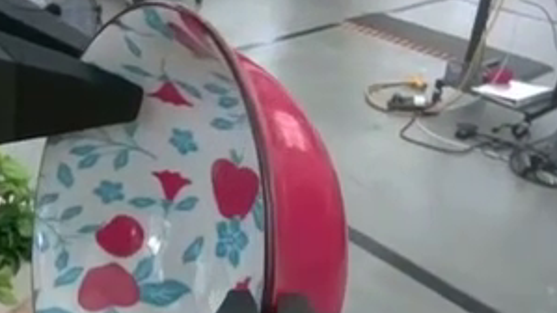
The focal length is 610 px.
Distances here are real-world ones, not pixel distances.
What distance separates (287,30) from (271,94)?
172.54 inches

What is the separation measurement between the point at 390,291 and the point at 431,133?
4.343ft

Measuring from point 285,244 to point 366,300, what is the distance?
195.4 cm

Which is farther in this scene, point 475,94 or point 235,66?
point 475,94

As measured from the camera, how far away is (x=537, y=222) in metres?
2.514

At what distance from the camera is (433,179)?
2.758 meters

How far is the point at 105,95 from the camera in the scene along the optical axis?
0.557ft

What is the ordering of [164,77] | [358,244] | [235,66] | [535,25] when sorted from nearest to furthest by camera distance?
[235,66], [164,77], [358,244], [535,25]

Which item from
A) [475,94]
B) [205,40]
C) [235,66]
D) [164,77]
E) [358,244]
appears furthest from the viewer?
[475,94]

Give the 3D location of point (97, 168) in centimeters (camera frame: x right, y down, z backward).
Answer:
(-5.8, 0.4, -18.8)

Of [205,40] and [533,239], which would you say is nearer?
[205,40]

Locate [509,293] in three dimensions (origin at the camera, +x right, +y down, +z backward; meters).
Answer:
(0.768, 0.464, -2.098)

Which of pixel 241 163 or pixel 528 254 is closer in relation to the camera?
pixel 241 163

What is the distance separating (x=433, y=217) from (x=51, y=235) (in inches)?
94.33

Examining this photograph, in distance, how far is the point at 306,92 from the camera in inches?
138.94

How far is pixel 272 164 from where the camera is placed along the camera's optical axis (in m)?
0.114

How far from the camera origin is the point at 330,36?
4457mm

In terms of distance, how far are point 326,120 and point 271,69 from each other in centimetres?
75.8

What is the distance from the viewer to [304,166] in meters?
0.123

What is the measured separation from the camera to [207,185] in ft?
0.590

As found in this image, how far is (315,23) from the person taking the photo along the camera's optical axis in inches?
182.12

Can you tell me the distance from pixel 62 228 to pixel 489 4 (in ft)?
11.208

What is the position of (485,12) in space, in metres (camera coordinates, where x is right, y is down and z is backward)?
(1.047, -0.735, -3.334)
